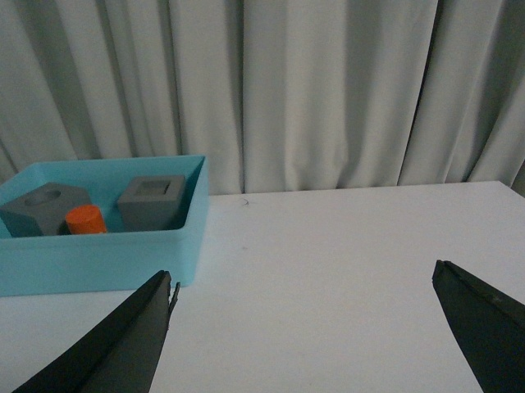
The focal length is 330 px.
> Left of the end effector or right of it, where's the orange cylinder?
left
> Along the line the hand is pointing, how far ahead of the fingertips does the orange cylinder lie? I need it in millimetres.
307 millimeters
